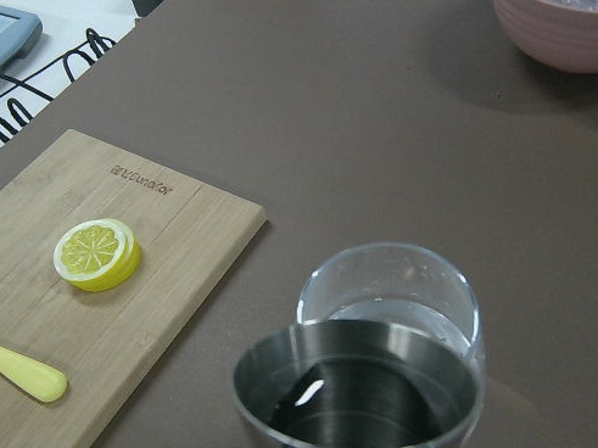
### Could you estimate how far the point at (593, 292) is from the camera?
39.9 centimeters

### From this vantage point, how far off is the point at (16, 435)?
37.3 centimeters

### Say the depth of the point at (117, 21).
91.3 centimeters

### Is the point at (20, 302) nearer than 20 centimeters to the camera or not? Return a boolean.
False

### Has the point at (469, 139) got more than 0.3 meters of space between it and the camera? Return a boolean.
True

